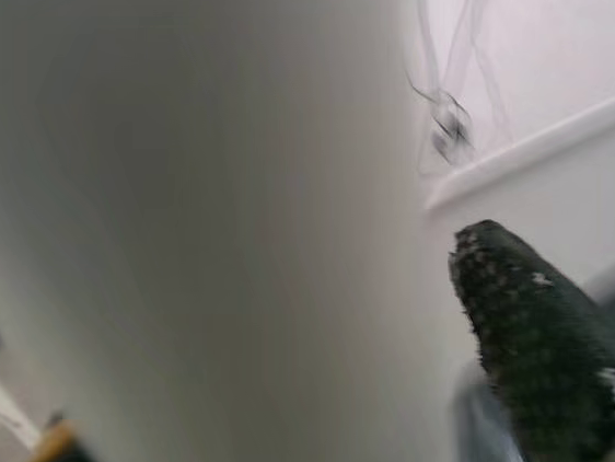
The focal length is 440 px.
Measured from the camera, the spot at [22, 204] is 9.2 centimetres away.
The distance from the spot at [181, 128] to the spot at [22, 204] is 3.7 centimetres.
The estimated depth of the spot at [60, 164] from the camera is 8.8 centimetres.
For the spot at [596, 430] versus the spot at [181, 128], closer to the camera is the spot at [596, 430].
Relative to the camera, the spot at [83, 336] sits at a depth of 9.6 centimetres.
